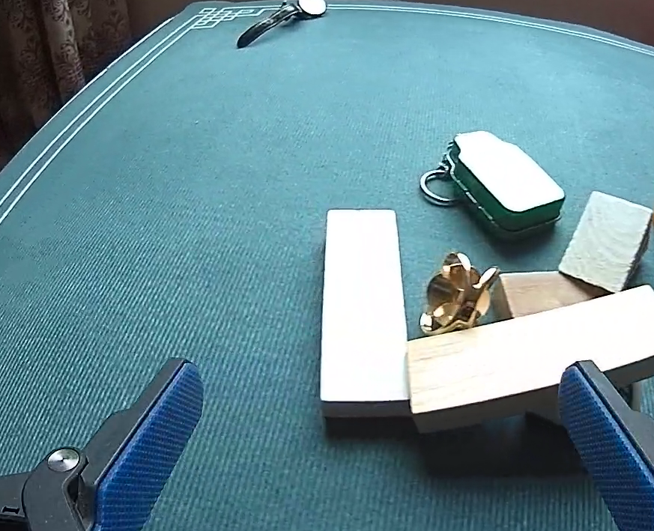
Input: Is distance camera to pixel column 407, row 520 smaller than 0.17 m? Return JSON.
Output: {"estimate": true}
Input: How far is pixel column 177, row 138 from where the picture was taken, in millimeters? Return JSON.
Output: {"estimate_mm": 282}
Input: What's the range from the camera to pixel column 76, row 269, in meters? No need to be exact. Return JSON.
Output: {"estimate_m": 0.21}
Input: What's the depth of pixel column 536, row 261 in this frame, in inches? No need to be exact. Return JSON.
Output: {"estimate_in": 8}
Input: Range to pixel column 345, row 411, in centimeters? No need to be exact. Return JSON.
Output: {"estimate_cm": 15}
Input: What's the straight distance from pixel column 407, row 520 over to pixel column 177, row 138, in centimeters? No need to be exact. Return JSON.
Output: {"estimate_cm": 25}
